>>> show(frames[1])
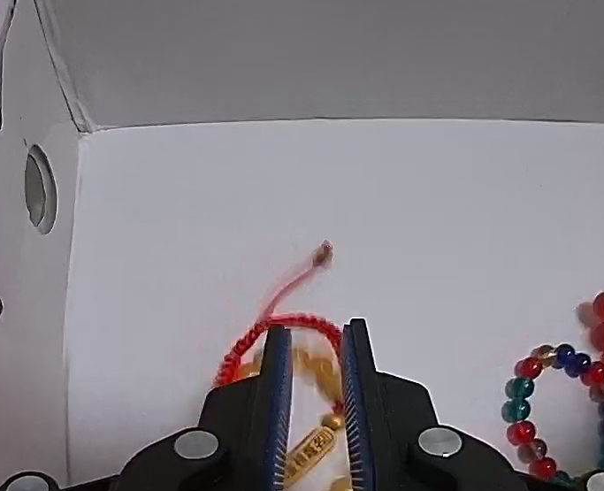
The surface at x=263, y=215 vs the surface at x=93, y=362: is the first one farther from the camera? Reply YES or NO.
YES
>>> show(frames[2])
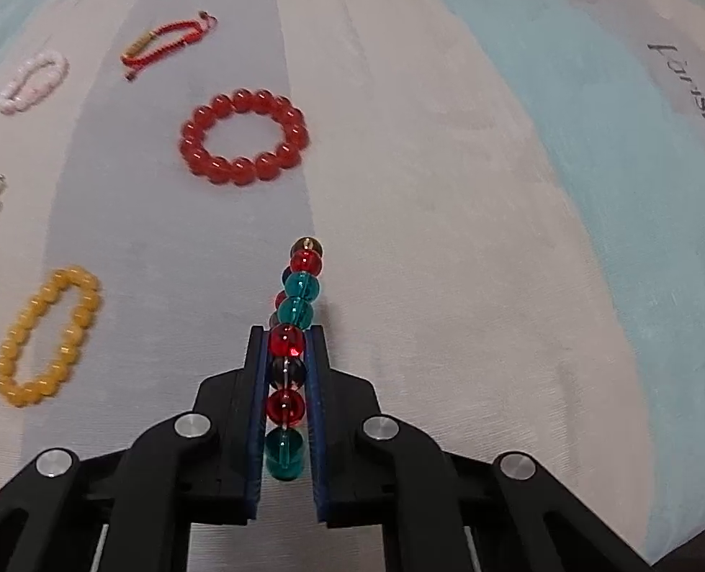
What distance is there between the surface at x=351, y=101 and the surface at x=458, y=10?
About 16.8 cm
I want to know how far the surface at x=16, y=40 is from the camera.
About 32.2 cm
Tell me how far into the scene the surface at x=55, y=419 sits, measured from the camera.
About 16.4 cm
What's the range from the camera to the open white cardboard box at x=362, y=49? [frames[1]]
About 22.4 cm
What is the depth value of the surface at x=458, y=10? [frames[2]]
About 32.5 cm
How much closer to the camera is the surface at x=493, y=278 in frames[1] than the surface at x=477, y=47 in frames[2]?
5.7 cm
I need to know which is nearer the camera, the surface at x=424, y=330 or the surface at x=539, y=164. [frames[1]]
The surface at x=424, y=330
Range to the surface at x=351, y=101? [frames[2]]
About 26.0 cm
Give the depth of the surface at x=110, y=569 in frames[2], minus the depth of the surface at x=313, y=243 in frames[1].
-19.3 cm
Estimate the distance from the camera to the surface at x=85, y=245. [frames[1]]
About 22.2 cm
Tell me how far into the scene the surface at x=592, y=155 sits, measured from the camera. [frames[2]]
About 24.3 cm
